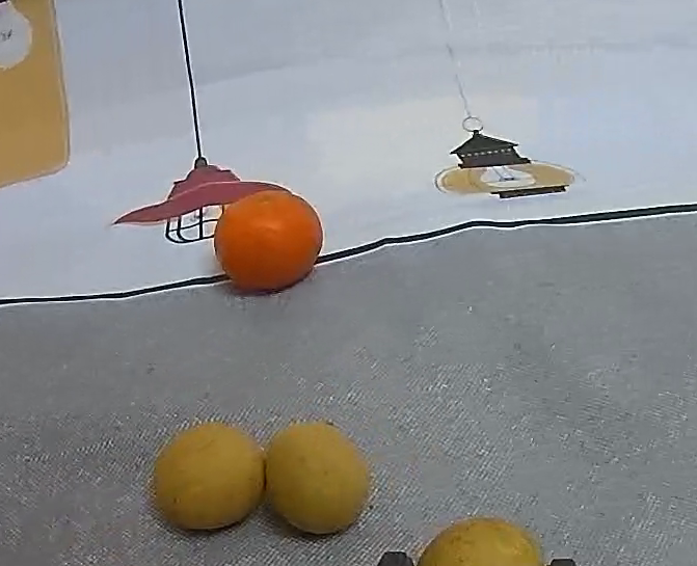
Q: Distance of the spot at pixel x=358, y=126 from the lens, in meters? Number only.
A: 0.39
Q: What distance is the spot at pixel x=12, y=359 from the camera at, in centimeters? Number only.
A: 25
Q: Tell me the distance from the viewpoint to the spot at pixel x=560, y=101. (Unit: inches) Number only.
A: 15
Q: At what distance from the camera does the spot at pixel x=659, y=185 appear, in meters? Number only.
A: 0.33
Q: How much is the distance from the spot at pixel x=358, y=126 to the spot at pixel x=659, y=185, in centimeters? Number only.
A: 15
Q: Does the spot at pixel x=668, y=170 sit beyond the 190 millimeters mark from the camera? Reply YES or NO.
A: YES
